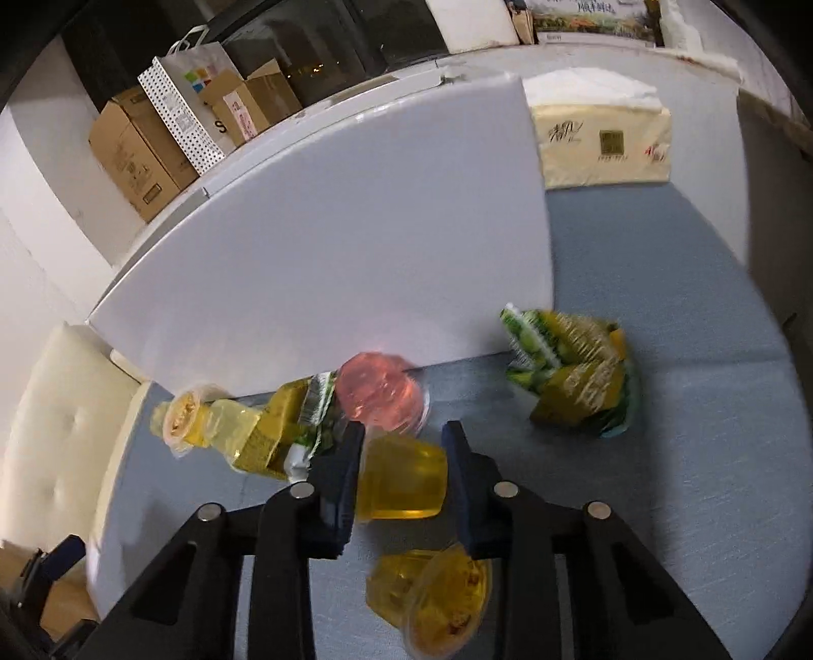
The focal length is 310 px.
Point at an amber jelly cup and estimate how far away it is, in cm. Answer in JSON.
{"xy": [401, 480], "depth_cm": 10.1}
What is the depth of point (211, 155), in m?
0.57
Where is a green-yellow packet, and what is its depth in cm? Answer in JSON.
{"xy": [574, 370], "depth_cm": 9.6}
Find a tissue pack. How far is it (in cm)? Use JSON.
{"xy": [604, 144], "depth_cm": 16.6}
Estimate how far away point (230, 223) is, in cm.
9.0
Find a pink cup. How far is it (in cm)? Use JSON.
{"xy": [378, 393], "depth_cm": 13.2}
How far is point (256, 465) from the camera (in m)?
0.13
